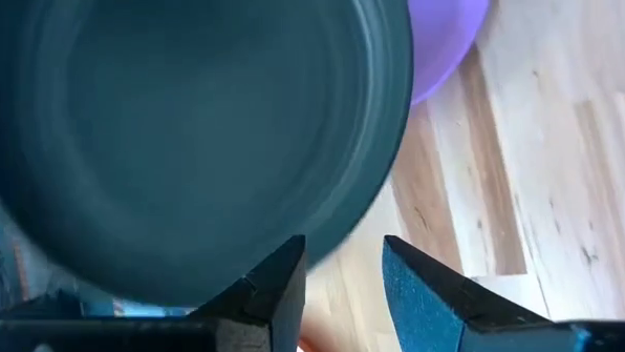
- lateral correction for the dark grey plate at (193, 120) (m): left: 0.075
- the dark grey plate camera distance (m): 0.175
- vertical aim offset for the dark grey plate, gripper frame (m): up: 0.030
